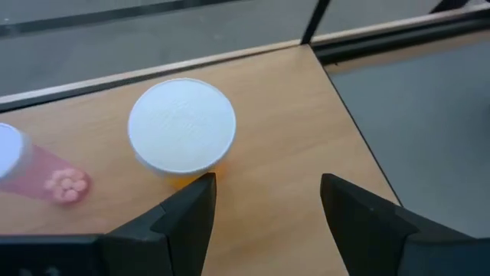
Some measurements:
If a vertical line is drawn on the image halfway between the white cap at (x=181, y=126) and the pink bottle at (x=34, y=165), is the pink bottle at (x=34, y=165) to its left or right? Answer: left
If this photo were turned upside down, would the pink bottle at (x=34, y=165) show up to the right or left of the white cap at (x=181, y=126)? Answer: right
